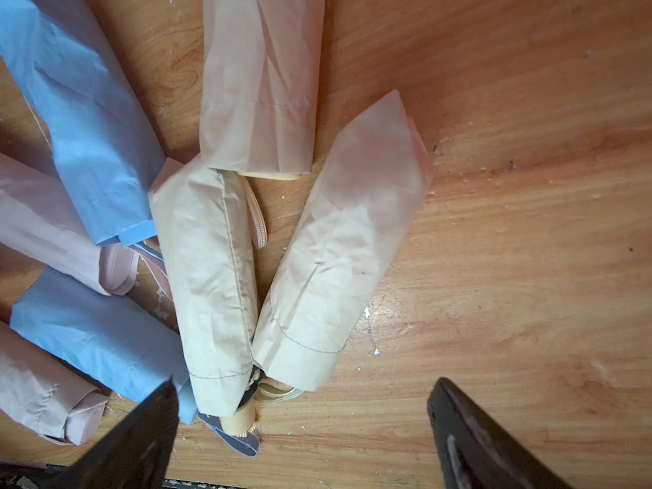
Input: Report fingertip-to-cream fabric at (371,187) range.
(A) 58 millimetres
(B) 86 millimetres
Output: (B) 86 millimetres
